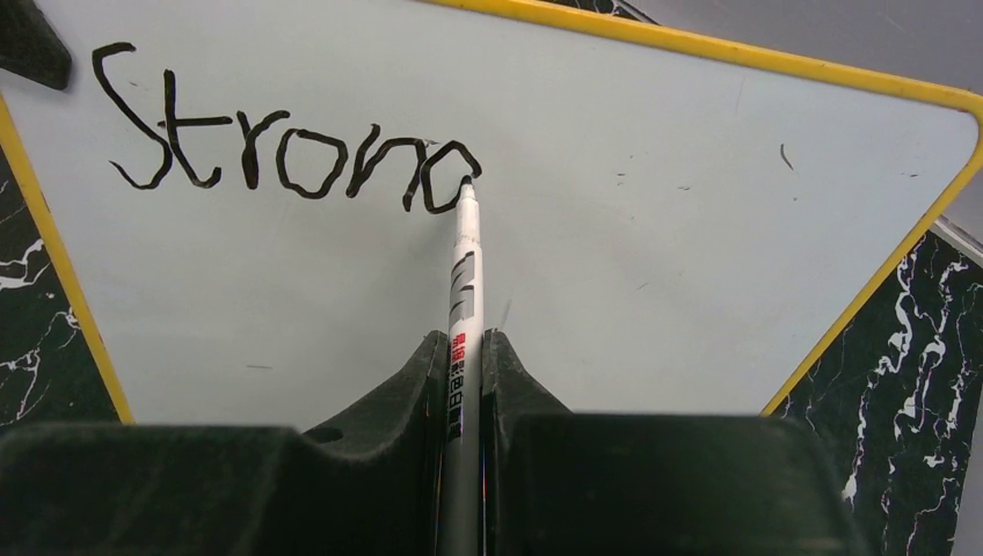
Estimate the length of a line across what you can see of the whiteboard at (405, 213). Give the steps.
Physical size ≈ 33.9 cm
Opposite edges: (51, 213), (932, 213)
Apparent size = 932 − 51 = 881 px
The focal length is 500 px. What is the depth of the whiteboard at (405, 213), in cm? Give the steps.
Distance = focal length × physical size / apparent size = 500 × 33.9 / 881 = 19.2 cm
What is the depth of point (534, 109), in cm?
16.7
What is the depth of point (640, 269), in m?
0.212
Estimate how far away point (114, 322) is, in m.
0.214
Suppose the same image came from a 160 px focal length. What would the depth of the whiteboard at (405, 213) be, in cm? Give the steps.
Distance = focal length × physical size / apparent size = 160 × 33.9 / 881 = 6.2 cm
